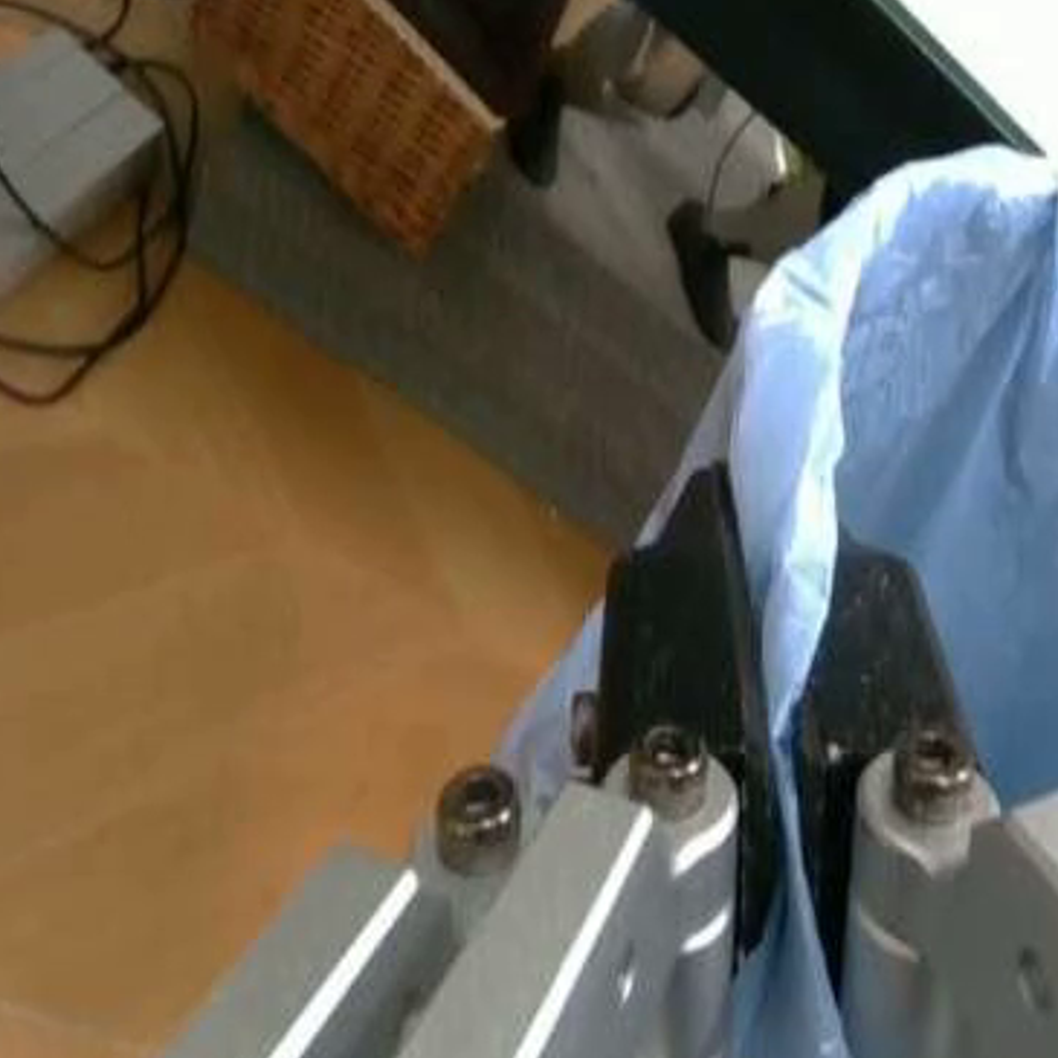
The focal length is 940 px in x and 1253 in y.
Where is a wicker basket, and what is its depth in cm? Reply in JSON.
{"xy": [323, 56], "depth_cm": 92.9}
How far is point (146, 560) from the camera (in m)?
0.836
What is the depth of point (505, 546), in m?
1.089
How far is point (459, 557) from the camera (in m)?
1.041
